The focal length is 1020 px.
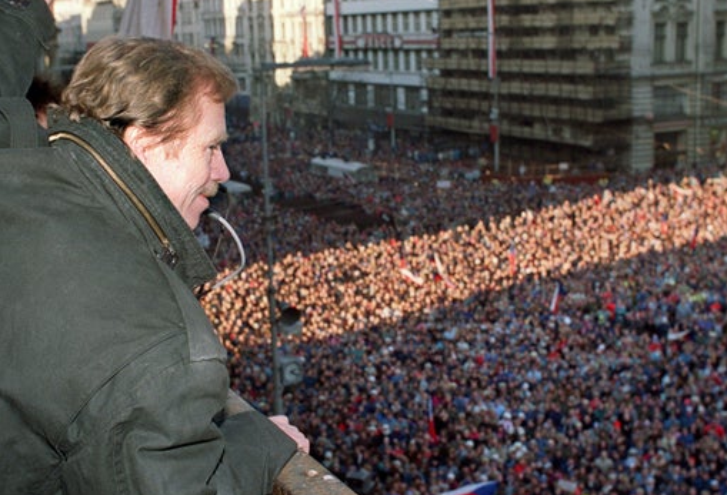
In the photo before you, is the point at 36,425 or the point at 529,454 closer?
the point at 36,425

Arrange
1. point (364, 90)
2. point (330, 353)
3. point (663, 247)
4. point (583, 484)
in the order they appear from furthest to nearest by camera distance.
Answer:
point (364, 90), point (663, 247), point (330, 353), point (583, 484)

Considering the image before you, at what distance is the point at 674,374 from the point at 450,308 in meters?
6.04

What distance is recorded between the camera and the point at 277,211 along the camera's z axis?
35.8 metres

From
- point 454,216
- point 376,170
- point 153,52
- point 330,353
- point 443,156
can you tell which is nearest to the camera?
point 153,52

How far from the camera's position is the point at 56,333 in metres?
1.45

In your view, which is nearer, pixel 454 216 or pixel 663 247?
pixel 663 247

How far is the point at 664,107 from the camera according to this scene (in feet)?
159

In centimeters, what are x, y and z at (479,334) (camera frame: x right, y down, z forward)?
(209, 158, 1857)

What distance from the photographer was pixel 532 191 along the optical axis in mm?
37284

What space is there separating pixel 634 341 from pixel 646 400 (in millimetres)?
3145

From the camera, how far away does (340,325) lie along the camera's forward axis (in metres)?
19.6

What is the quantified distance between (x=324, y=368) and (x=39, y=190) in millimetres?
15125

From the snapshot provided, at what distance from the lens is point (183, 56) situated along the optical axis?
191 centimetres

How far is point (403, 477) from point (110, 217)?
37.2 ft

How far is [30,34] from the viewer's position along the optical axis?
2.27 meters

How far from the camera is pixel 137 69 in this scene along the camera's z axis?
6.15 feet

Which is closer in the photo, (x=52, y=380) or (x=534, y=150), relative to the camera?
(x=52, y=380)

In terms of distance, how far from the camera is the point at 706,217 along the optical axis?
28.8 metres

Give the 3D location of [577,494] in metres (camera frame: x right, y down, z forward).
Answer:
(2.46, 2.83, 11.78)

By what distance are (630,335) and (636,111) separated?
3137 cm

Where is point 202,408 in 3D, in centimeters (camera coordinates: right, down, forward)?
(-23, 23, 145)

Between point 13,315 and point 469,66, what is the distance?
56.0 m
